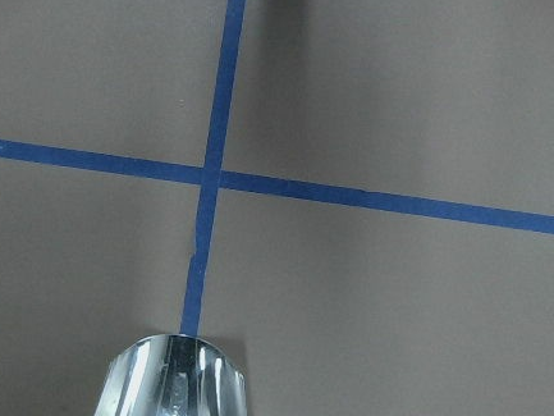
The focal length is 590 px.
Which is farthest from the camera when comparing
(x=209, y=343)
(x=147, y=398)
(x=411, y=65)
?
(x=411, y=65)

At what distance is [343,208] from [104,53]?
163mm

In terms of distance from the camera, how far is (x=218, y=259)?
1.094ft

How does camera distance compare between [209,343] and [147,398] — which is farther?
[209,343]

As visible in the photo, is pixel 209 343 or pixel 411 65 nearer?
pixel 209 343

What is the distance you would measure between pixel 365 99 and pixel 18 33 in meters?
0.201

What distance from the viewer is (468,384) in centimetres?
34.7

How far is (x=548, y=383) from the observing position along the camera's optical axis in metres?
0.353

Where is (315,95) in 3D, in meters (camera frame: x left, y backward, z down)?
(-0.022, -0.344, -0.065)

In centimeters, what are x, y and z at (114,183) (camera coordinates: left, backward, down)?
(9.2, -32.8, -1.4)

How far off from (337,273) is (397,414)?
87 millimetres

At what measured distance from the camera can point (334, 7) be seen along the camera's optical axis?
1.138 ft

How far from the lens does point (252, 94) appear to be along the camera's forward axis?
339 millimetres

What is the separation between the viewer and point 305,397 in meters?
0.336

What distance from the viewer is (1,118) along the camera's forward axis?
322mm

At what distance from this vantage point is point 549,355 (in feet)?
1.160

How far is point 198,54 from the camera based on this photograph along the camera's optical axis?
0.337 meters

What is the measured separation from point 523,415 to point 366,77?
0.214 metres

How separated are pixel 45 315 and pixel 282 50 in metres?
0.202

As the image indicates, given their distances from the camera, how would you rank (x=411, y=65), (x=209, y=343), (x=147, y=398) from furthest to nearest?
(x=411, y=65)
(x=209, y=343)
(x=147, y=398)

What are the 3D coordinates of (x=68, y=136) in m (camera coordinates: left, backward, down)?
(0.118, -0.326, -0.041)

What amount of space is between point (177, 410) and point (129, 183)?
0.413 ft
